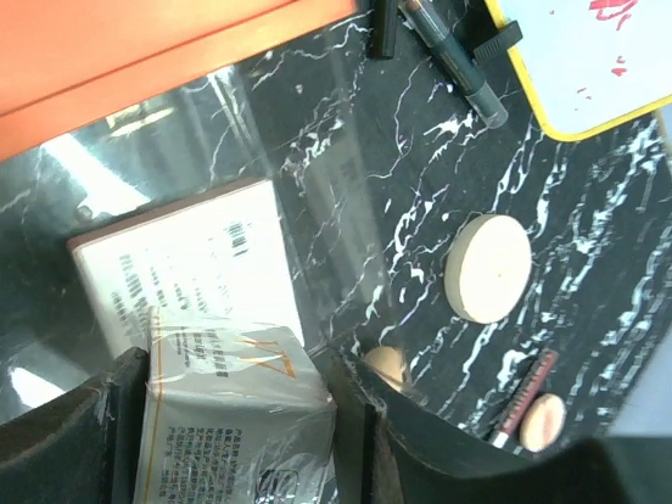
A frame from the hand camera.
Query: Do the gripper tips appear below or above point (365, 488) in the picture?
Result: above
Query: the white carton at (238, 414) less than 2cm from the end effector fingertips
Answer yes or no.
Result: no
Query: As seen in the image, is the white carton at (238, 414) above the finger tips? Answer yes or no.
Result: no
